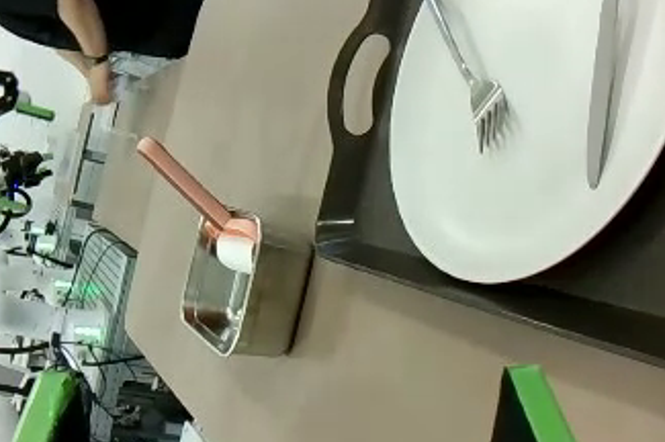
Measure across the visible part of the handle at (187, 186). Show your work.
Real span ≈ 11.0 cm
Endpoints: (140, 140), (226, 224)
Apparent span = √((226 - 140)² + (224 - 140)²) = 120 px
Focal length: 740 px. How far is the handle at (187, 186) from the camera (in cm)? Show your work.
Distance from the camera = focal length · real span / apparent span = 740 · 11.0 / 120 = 67.8 cm
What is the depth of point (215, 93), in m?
1.047
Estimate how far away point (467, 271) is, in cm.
41.2
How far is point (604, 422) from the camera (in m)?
0.326
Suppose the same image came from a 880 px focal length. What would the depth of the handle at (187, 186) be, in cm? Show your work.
Distance from the camera = focal length · real span / apparent span = 880 · 11.0 / 120 = 80.7 cm
